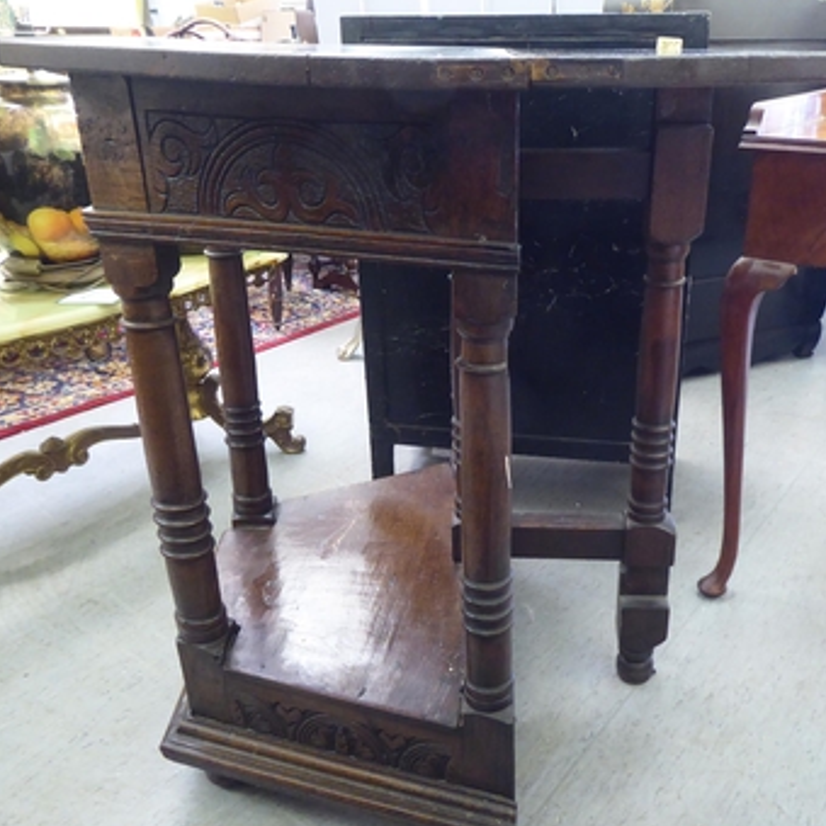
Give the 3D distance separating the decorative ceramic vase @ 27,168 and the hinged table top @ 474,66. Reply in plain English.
Straight-line distance, the decorative ceramic vase @ 27,168 to the hinged table top @ 474,66: 1.04 meters.
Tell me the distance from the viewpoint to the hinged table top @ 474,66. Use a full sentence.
The scene depth at the hinged table top @ 474,66 is 1.04 meters.
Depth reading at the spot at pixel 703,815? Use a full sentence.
Judging by eye, the spot at pixel 703,815 is 1.46 meters from the camera.
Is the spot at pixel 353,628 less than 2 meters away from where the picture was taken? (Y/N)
Y
